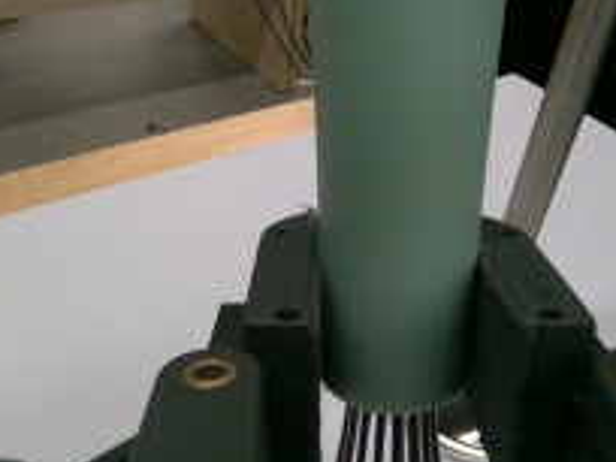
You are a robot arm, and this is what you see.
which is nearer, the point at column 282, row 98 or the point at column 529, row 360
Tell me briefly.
Going with the point at column 529, row 360.

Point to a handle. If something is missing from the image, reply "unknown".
column 415, row 173

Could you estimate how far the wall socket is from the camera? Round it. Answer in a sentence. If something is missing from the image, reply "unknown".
unknown

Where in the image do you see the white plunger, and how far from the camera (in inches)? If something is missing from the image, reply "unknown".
unknown

